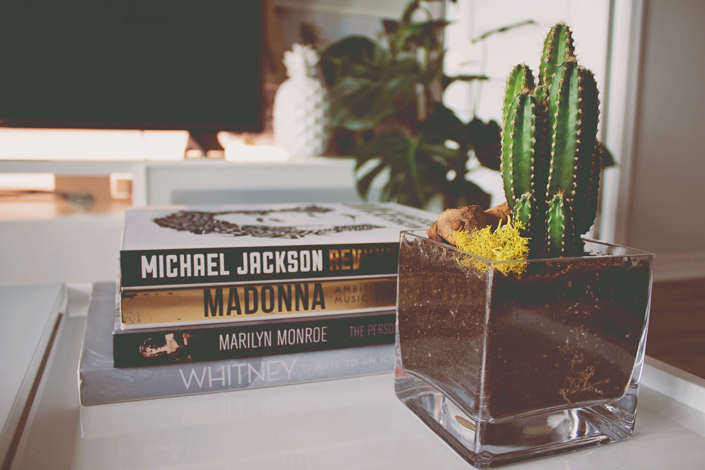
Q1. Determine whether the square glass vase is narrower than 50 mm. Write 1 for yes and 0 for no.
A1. 0

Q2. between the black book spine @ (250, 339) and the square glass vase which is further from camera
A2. black book spine

